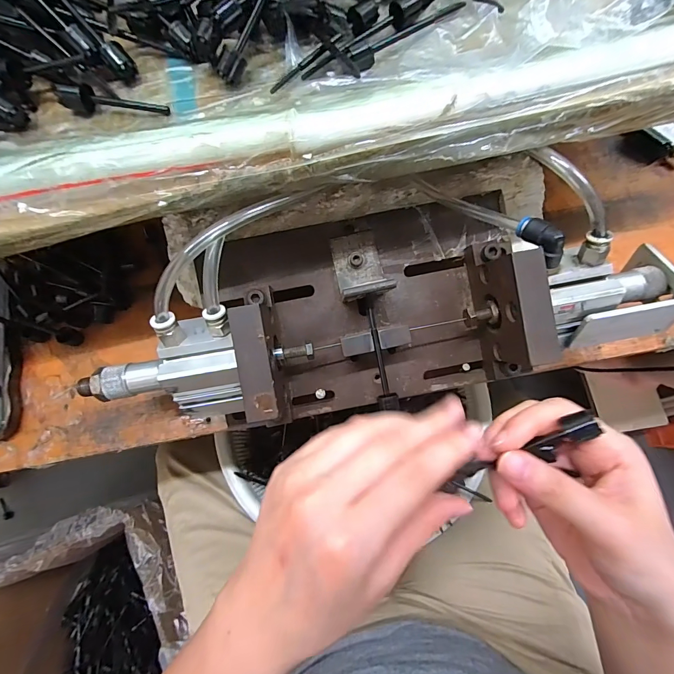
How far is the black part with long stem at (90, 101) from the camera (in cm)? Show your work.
Edges: (62, 105), (167, 105)
Physical size ≈ 6.2 cm
Apparent size = 167 - 62 = 105 px
Focal length ≈ 360 px
Depth = focal length · physical size / apparent size = 360 · 6.2 / 105 = 21.3 cm
